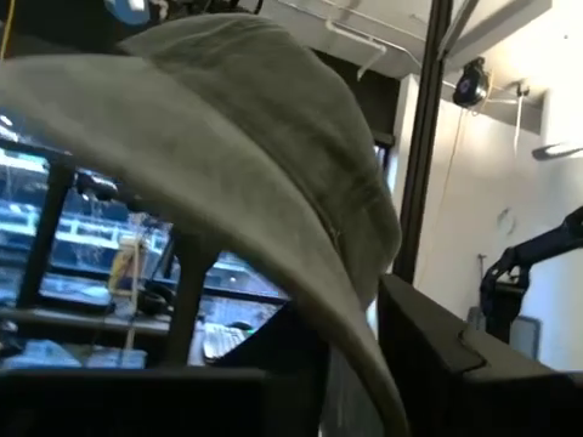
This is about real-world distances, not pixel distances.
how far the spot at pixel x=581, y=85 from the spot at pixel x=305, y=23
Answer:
~7.4 feet
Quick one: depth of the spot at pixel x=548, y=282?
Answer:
~8.9 feet
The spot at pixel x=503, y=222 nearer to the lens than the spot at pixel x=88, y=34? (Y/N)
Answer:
N
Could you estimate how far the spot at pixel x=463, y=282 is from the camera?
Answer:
~10.6 feet
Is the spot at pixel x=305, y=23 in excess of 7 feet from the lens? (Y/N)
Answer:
Y
